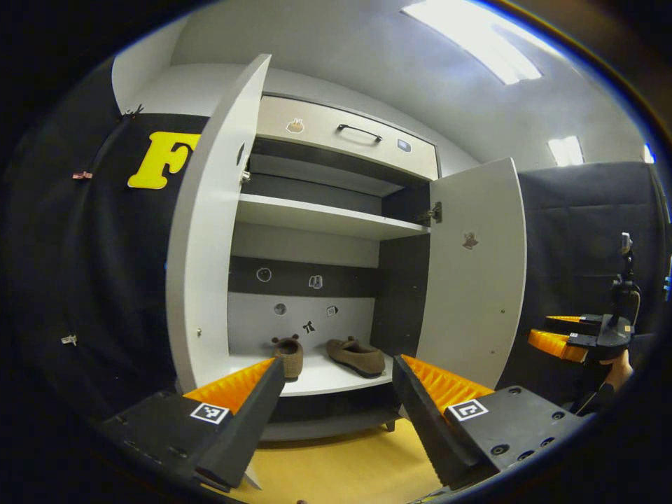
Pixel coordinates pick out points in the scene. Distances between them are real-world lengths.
The Euclidean distance from pixel (368, 376) to pixel (337, 92) measures 2297 mm.
Of pixel (335, 101) and pixel (325, 327), the camera is farther from pixel (335, 101).
The vector from pixel (335, 101) to pixel (355, 278) has a length of 1771 mm.
From the viewpoint of this photo, pixel (368, 376) is 485 mm away.
The straight-line distance between pixel (325, 327) and pixel (341, 220) is 422 mm.
